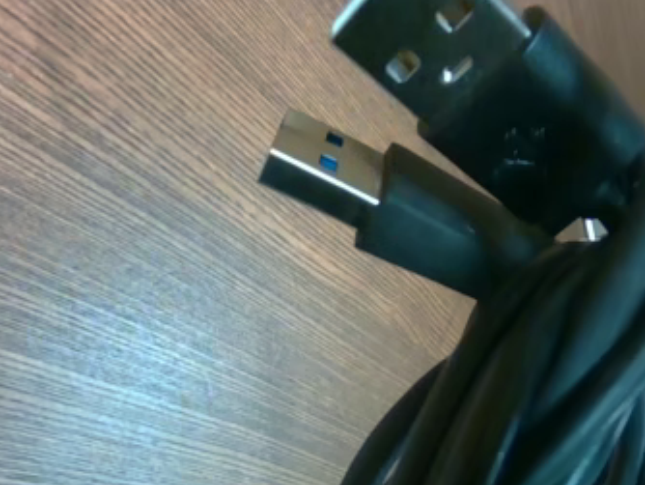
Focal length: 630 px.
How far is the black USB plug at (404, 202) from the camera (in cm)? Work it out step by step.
True span ~ 1.6 cm
Edges: (374, 254), (428, 162)
Span in the image = sqrt((428 - 374)**2 + (254 - 162)**2) = 107 px
Depth = focal length * true span / span in the image = 630 * 1.6 / 107 = 9.4 cm
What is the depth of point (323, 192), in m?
0.09
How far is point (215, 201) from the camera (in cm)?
25.8
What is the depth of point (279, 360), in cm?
31.3
